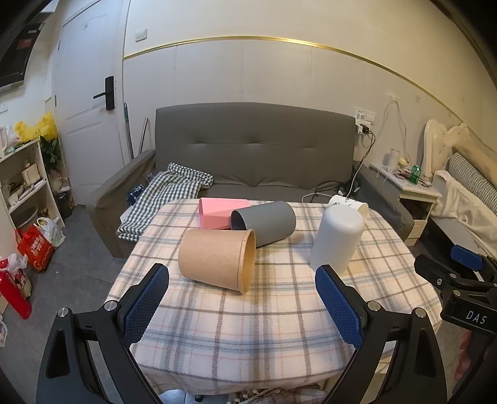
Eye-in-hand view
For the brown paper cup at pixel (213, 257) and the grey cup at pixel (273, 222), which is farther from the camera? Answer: Farther: the grey cup
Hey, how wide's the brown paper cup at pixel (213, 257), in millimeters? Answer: I'd put it at 71 mm.
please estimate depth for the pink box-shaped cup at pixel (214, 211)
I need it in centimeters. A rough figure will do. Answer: It's roughly 33 cm from the lens.
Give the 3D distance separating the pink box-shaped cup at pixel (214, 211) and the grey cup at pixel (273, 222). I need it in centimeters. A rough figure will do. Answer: Roughly 10 cm in a straight line.
